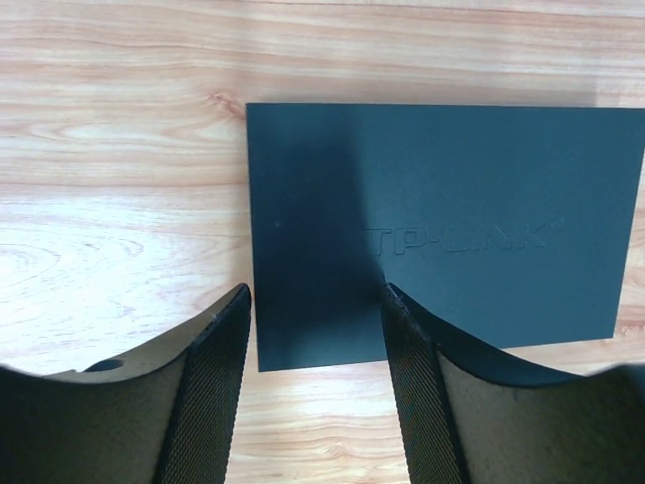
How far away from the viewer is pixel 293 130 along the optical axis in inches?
5.37

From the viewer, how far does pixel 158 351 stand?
0.272 feet

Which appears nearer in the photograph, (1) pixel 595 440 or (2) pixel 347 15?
(1) pixel 595 440

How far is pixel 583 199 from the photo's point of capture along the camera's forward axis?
0.163 m

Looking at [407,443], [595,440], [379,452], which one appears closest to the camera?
[595,440]

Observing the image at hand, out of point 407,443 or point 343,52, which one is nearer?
point 407,443

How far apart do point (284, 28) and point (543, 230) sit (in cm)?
13.3

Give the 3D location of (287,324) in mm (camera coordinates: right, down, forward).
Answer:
(-12, 32, 151)

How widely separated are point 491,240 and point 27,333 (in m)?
0.193

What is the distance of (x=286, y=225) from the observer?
0.143 m

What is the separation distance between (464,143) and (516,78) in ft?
0.159

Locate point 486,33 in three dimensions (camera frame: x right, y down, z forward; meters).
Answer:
(0.071, -0.086, 0.162)

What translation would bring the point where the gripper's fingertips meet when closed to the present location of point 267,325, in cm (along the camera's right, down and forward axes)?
(-1.8, 1.2, 0.1)

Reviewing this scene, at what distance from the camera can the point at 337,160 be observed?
0.141m

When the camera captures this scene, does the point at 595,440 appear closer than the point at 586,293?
Yes

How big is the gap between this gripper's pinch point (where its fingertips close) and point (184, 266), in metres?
0.056

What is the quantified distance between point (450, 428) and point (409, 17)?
15.0 centimetres

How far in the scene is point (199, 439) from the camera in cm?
8.5

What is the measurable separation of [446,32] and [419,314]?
0.393 ft

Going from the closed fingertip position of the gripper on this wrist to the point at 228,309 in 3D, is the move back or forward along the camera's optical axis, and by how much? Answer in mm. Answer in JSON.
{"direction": "back", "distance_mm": 36}

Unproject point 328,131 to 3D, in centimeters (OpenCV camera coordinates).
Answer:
(0.4, -3.9, 13.9)

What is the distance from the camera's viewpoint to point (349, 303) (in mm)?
153

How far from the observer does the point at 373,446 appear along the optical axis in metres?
0.196

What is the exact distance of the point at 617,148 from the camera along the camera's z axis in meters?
0.161

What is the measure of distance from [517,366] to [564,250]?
0.382 feet

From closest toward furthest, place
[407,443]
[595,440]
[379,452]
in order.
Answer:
[595,440], [407,443], [379,452]

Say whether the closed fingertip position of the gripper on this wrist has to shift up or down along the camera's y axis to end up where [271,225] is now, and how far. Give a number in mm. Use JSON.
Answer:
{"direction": "up", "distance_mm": 26}
